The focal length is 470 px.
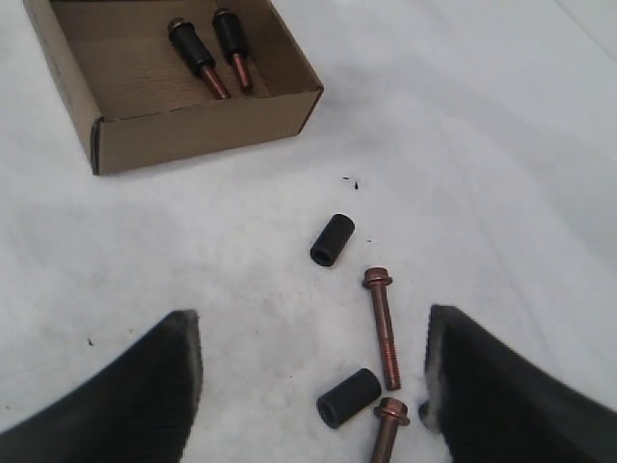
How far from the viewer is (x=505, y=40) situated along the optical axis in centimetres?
53.7

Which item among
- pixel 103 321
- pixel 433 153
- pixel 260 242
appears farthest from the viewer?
pixel 433 153

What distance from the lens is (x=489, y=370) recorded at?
8.5cm

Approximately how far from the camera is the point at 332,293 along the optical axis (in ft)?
0.979

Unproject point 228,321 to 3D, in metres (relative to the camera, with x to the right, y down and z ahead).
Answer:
(-0.045, 0.062, 0.265)

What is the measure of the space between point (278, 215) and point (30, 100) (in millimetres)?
165

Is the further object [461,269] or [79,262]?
[461,269]

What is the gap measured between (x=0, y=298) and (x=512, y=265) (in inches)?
13.45

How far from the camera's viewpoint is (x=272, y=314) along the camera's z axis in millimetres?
276

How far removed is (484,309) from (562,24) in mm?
460

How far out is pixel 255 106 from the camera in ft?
0.967

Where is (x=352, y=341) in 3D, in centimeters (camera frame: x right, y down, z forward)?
(2.6, 7.9, 28.7)

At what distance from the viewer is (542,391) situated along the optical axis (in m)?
0.078

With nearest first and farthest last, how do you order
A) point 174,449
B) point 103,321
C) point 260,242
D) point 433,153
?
1. point 174,449
2. point 103,321
3. point 260,242
4. point 433,153

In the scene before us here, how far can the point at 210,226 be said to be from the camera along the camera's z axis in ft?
0.953

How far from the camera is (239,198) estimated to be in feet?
1.011

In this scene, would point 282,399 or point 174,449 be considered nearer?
point 174,449

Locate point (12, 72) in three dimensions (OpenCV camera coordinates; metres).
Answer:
(-0.183, -0.085, 0.297)

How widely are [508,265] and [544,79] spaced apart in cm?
26.0

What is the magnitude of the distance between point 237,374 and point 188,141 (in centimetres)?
14.0

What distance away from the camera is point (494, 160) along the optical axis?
427 mm

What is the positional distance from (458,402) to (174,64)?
0.308 meters

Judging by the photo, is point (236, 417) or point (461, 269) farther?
point (461, 269)
